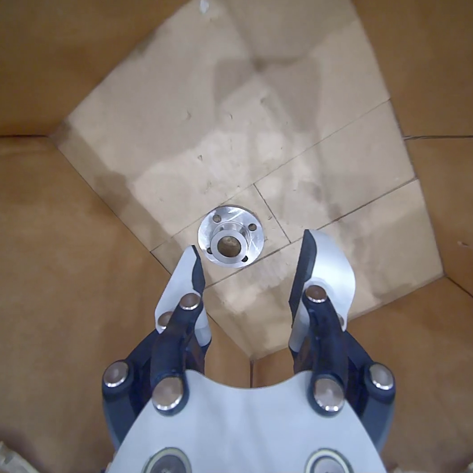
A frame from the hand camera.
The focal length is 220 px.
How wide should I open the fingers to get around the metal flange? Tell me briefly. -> In reality, the metal flange is 5.9 cm wide.
